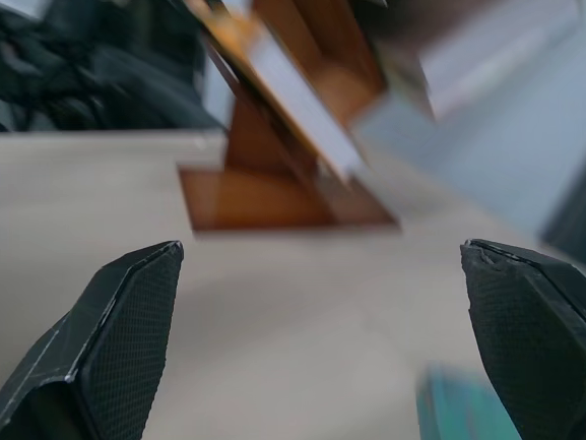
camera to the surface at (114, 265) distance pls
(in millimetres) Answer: 78
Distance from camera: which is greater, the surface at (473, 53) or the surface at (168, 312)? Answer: surface at (473, 53)
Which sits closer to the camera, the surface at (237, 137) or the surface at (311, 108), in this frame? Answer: surface at (311, 108)
